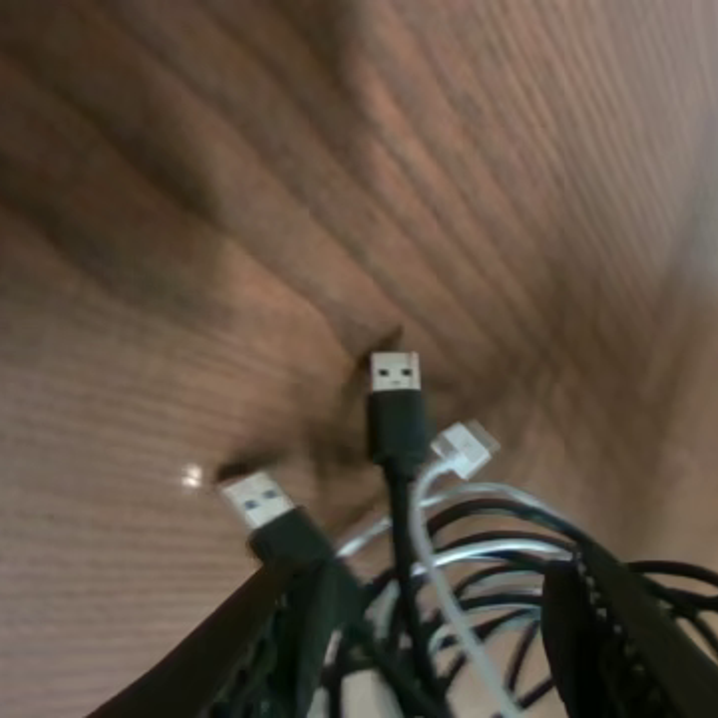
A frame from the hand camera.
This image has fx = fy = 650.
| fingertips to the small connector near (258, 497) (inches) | 2.7 |
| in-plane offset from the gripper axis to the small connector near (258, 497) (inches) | left: 1.6; down: 0.9 |
